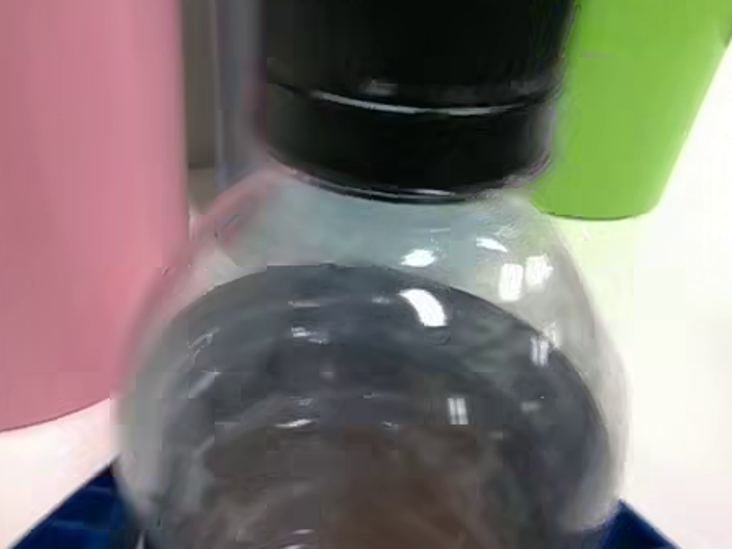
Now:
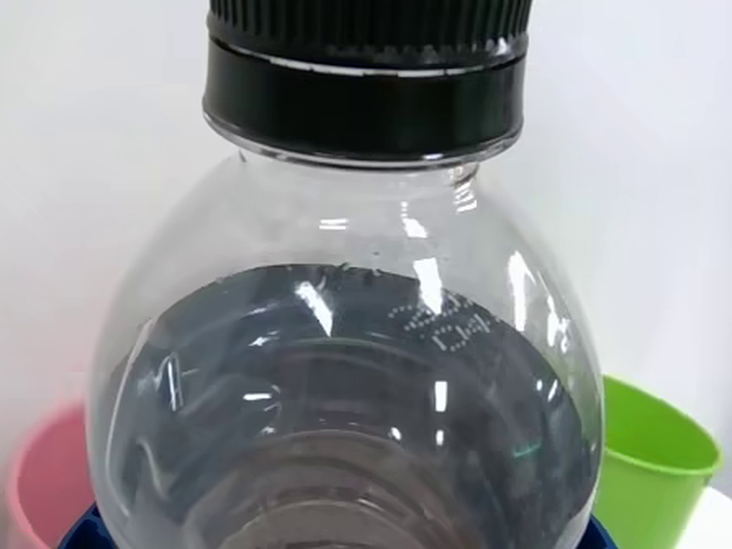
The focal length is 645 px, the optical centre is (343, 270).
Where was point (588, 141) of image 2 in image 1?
out of view
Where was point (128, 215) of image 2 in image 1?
out of view
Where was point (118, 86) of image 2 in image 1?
out of view
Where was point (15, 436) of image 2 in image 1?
out of view
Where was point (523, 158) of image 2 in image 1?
out of view
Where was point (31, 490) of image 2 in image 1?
out of view
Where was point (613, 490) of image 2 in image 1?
out of view
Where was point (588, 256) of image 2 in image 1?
out of view
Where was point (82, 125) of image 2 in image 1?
out of view
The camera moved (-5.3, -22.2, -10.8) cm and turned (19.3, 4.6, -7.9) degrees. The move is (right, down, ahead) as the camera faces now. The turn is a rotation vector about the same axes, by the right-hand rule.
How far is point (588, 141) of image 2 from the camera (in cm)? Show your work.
In image 1: out of view, so can't triangulate
Depth by eye ~ 51.2 cm
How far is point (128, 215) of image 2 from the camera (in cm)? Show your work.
In image 1: out of view, so can't triangulate
Depth by eye ~ 34.7 cm
